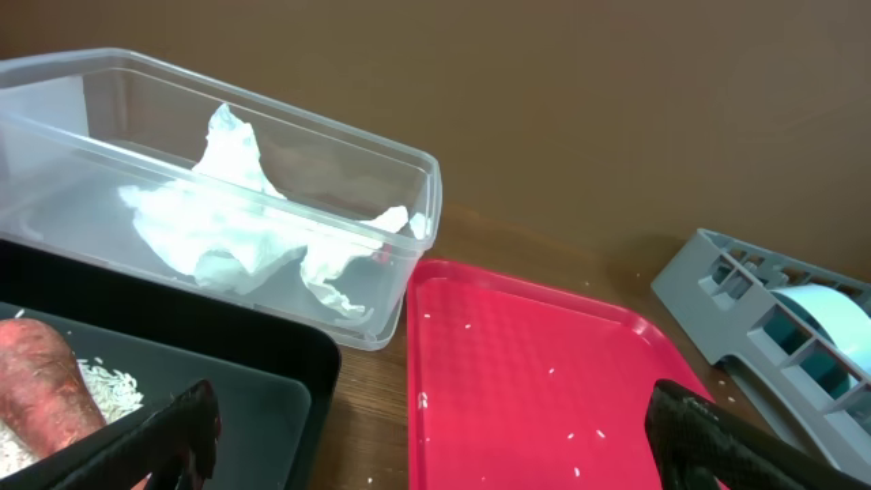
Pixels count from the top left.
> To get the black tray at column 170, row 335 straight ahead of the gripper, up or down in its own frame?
Down.
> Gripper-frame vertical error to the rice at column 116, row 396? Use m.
0.107 m down.
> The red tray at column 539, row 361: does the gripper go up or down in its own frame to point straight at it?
Down.
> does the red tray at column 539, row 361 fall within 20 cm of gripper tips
No.
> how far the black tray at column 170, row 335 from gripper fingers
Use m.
0.246 m.
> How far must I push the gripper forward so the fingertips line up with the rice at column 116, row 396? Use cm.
10.7 cm.
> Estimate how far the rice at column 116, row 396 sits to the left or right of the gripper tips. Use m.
0.175 m left.
